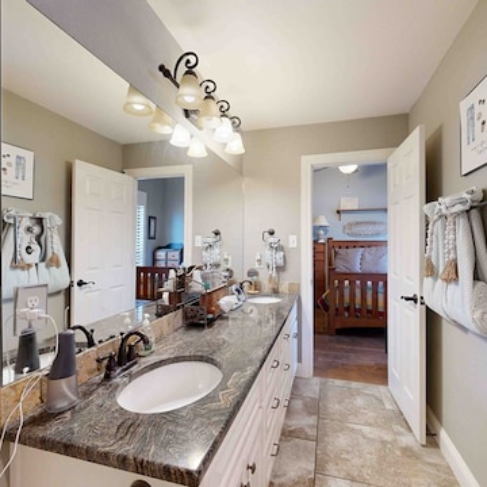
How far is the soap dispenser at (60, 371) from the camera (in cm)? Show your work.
Endpoints: (62, 331), (62, 412)
Physical size ≈ 23.6 cm
Apparent size = 412 - 331 = 81 px
Focal length ≈ 300 px
Distance from the camera = focal length · physical size / apparent size = 300 · 23.6 / 81 = 87.4 cm
